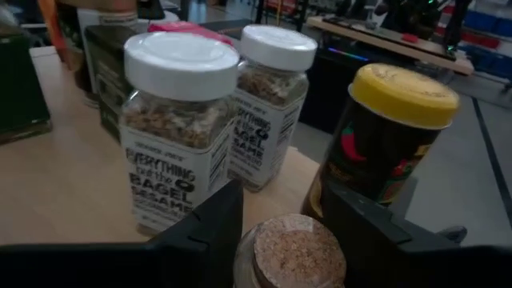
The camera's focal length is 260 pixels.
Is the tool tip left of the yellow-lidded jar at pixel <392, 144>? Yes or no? yes
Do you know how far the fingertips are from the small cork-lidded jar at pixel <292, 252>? ~3.6 centimetres
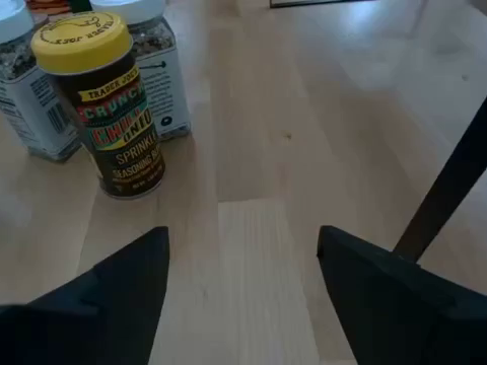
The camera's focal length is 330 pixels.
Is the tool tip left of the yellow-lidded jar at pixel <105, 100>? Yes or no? no
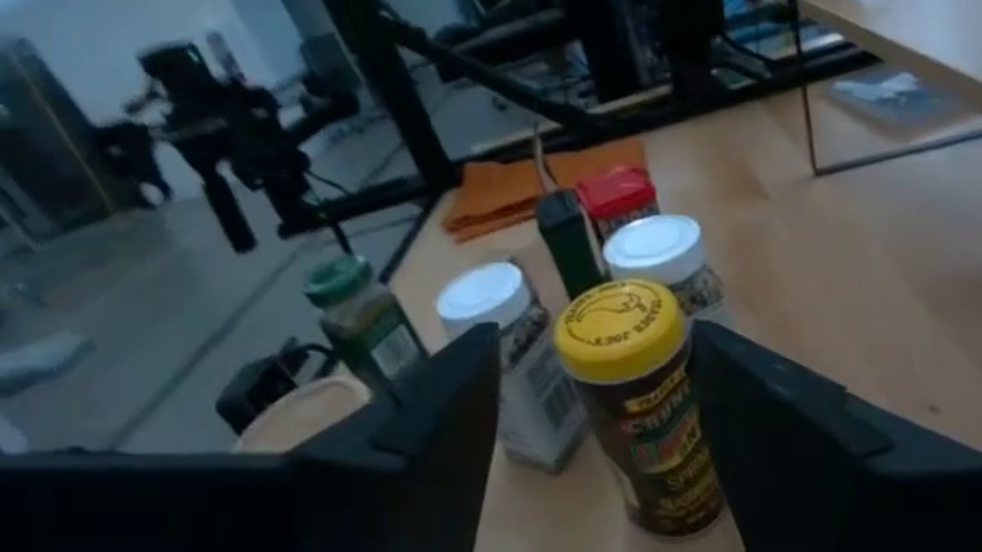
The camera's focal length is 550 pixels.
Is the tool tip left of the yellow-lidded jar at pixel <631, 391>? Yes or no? yes
